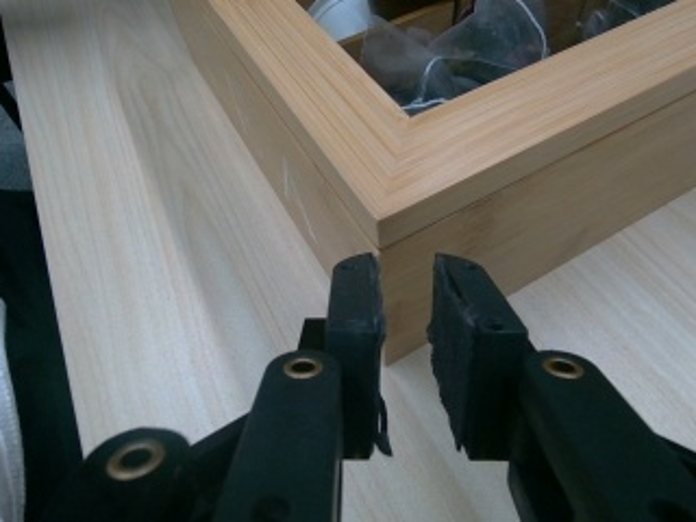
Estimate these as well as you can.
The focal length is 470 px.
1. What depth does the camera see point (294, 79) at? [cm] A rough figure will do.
13 centimetres
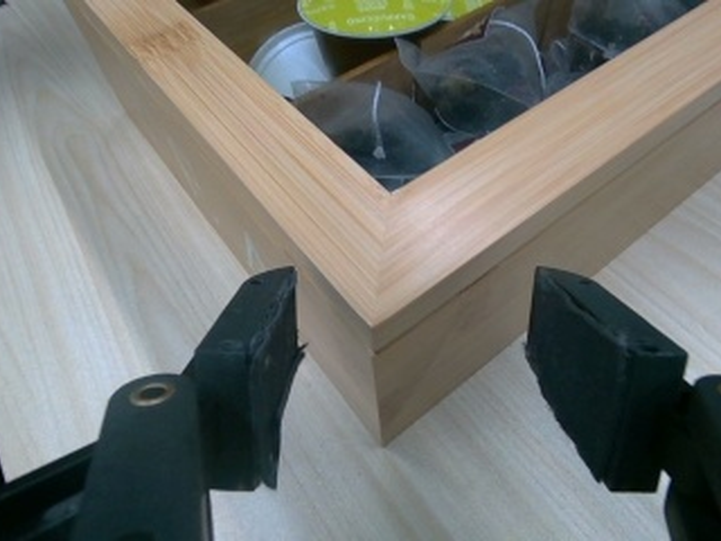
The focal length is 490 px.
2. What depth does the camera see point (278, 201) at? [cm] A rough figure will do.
11 centimetres
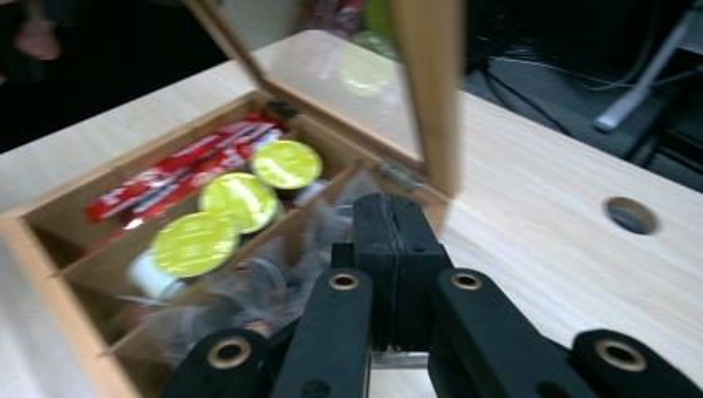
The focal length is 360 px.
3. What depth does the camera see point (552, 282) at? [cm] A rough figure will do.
31 centimetres
